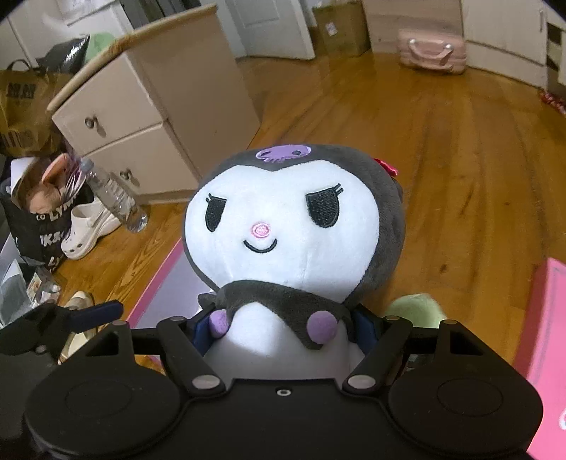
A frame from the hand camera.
camera-nearest of the green plush at (414, 306) and the black-and-white plush doll at (283, 219) = the black-and-white plush doll
camera range to the spot at pixel (89, 292) = 20 in
further back: the spot at pixel (348, 64) or the spot at pixel (145, 307) = the spot at pixel (348, 64)
the spot at pixel (369, 38) depth = 38 in
the black-and-white plush doll at (283, 219) → the green plush at (414, 306) length = 8 in
